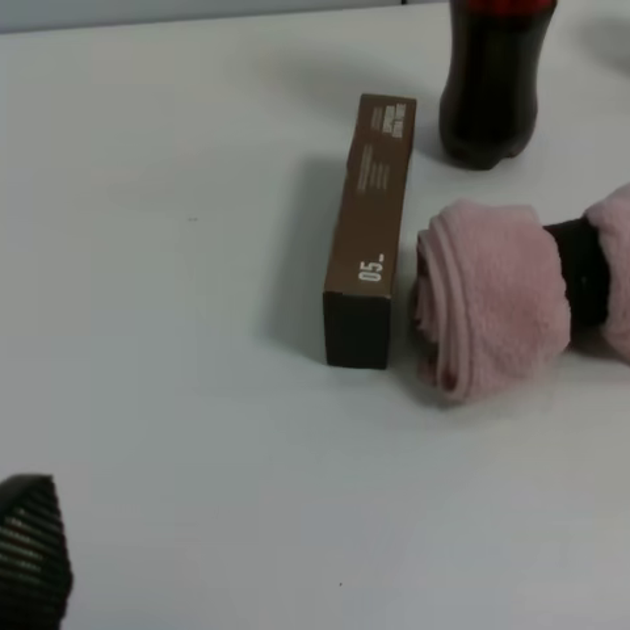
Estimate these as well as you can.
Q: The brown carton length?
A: ~15.7 centimeters.
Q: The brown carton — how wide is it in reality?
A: ~3.1 centimeters.
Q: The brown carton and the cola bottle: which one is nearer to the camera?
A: The brown carton.
